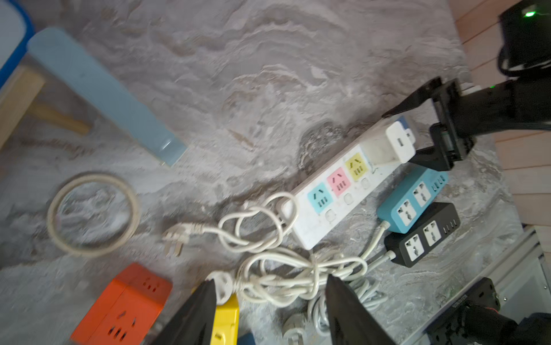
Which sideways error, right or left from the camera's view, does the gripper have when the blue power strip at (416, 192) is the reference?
left

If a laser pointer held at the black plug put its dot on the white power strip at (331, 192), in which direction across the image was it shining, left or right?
left

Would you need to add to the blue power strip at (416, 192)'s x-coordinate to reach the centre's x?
no

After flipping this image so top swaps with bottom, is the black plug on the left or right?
right

